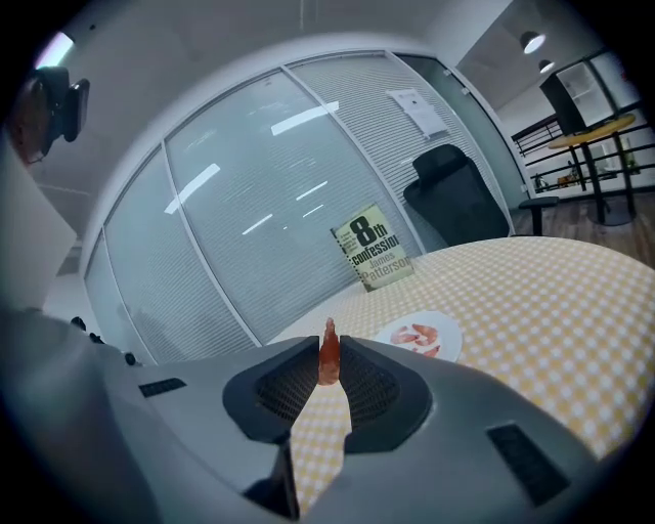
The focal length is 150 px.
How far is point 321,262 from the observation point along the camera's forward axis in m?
0.795

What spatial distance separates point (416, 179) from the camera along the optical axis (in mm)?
802

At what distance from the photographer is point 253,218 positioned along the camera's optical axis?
0.754 meters

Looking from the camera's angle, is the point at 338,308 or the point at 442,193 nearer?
the point at 338,308

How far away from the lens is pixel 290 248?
778 millimetres

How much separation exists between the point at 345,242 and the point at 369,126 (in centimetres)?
85.2

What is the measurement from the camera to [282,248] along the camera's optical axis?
0.776 m

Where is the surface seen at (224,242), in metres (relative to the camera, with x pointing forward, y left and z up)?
(0.747, 0.569, 0.106)

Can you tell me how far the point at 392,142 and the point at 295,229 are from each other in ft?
2.648

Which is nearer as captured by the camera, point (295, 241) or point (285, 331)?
point (285, 331)

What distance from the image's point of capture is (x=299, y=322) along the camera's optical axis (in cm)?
62.4

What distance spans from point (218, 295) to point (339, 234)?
2.500 ft

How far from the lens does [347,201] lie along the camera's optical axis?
78.6 cm

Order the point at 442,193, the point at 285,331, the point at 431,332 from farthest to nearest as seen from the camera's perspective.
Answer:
the point at 442,193 > the point at 285,331 > the point at 431,332

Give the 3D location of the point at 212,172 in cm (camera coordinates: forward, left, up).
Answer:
(71.2, 69.0, 52.7)

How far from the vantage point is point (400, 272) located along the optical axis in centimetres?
45.1

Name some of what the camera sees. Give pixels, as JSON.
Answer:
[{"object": "red shrimp", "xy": [329, 356]}, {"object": "glass wall", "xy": [287, 204]}]

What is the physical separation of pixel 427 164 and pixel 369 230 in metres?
0.617
